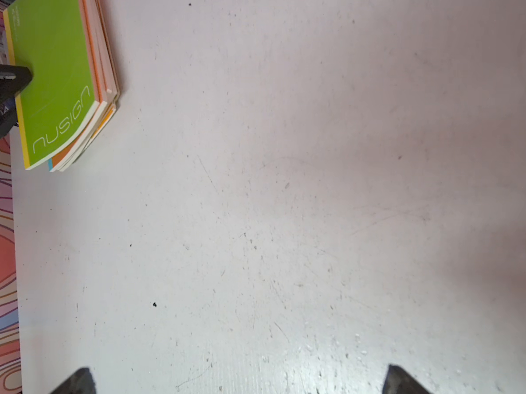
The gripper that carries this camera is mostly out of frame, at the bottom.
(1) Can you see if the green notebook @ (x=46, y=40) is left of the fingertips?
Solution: Yes.
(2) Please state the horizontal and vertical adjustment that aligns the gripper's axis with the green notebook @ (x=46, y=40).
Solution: 233 mm to the left / 103 mm up.
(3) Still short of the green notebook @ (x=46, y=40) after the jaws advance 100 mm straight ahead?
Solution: Yes.
